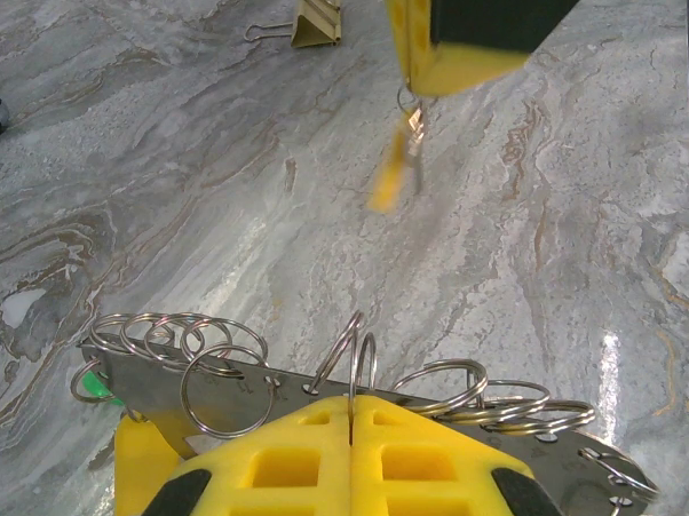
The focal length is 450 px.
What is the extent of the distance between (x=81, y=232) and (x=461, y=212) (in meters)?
0.199

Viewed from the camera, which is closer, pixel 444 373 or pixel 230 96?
pixel 444 373

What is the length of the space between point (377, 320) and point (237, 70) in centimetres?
20.6

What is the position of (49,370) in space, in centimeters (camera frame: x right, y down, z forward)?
(-13.1, 5.0, 19.6)

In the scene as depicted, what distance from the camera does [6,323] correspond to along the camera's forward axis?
0.211 meters

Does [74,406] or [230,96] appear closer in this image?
[74,406]

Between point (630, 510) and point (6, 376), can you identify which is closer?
point (630, 510)

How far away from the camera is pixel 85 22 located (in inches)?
13.94

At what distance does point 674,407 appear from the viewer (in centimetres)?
16.5

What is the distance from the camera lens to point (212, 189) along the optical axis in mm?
244

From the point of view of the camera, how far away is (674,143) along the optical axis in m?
0.232

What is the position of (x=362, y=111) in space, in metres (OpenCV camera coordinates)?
(0.011, -0.087, 0.266)

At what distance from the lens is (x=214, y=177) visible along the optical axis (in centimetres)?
24.9

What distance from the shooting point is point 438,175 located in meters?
0.234

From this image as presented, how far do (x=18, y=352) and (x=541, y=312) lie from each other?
233mm

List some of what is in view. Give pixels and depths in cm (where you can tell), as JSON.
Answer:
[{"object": "tan binder clip", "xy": [314, 24], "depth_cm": 29.0}, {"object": "keyring", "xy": [184, 399]}, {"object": "green tag", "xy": [90, 382]}]

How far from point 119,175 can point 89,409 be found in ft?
0.440

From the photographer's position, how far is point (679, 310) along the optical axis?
18.4 centimetres
